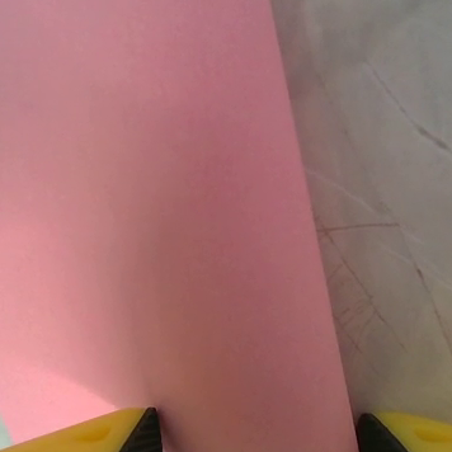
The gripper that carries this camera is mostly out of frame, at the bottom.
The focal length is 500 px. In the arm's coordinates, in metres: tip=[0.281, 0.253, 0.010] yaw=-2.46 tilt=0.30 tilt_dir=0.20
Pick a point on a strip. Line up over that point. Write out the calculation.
Strip: at (109, 191)
Where the gripper would land: (263, 432)
Error right in the image ~ -0.026 m
Error up in the image ~ 0.044 m
Image right, in the arm's axes = (cos(yaw), sin(yaw)) = (cos(-2.46), sin(-2.46)) = (-0.777, -0.630)
Image up, in the arm's axes = (-sin(yaw), cos(yaw)) = (0.630, -0.777)
Move = error right * image right + error up * image up = -0.026 * (-0.777, -0.630) + 0.044 * (0.630, -0.777) = (0.048, -0.018) m
Target = tip + move = (0.281, 0.253) + (0.048, -0.018) = (0.329, 0.235) m
Length of the move = sqrt(0.048**2 + (-0.018)**2) = 0.051 m
Lined up before moving (within 0.02 m)? 0.051 >= 0.02, so no
